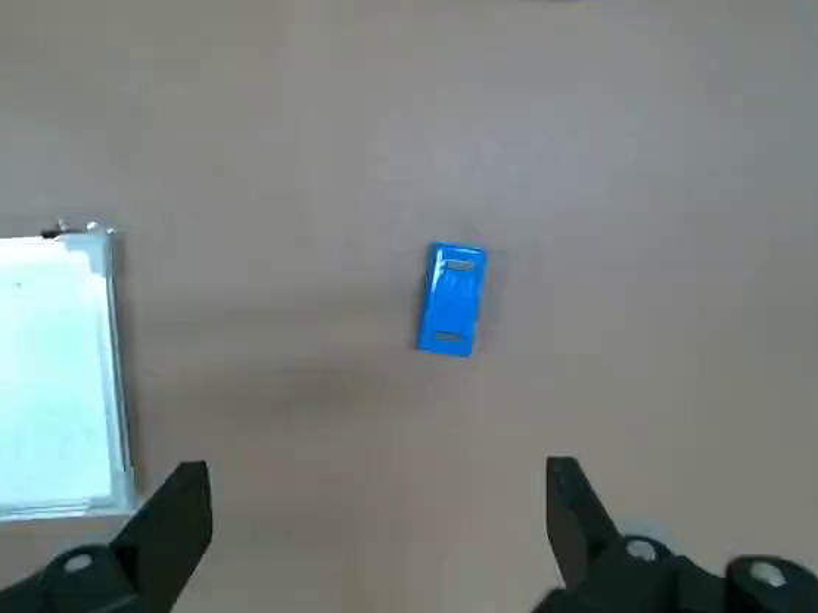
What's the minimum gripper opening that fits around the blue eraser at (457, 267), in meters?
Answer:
About 0.052 m, judging by the image.
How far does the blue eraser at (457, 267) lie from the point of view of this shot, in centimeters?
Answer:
Roughly 55.8 cm.
